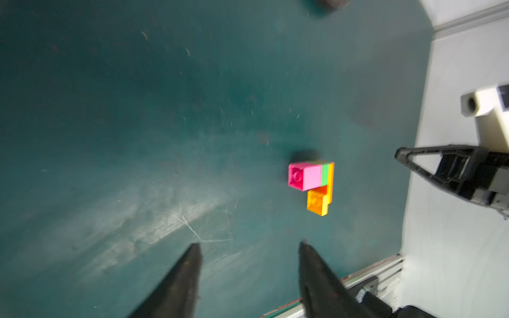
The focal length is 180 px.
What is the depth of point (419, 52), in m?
0.513
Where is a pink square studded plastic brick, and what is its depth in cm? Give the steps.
Position in the image: (305, 173)
Endpoints: (288, 176), (321, 177)
Apparent span = sqrt((321 - 288)^2 + (177 - 176)^2) = 33 px
Physical span: about 4.8 cm
Distance from the camera = focal length * physical span / apparent span = 180 * 4.8 / 33 = 26.2 cm
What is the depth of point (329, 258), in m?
0.358
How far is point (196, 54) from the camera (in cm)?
18.8
